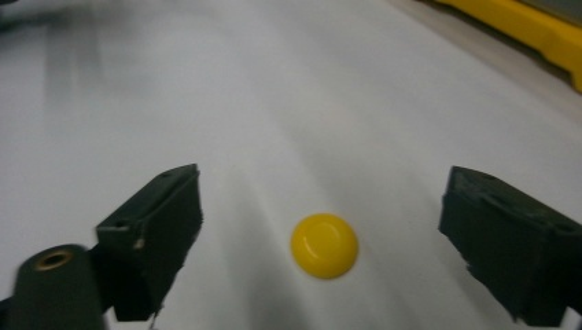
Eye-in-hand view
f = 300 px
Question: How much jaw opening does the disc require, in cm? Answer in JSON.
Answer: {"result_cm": 2.9}

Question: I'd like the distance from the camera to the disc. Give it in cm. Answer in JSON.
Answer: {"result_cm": 12.6}

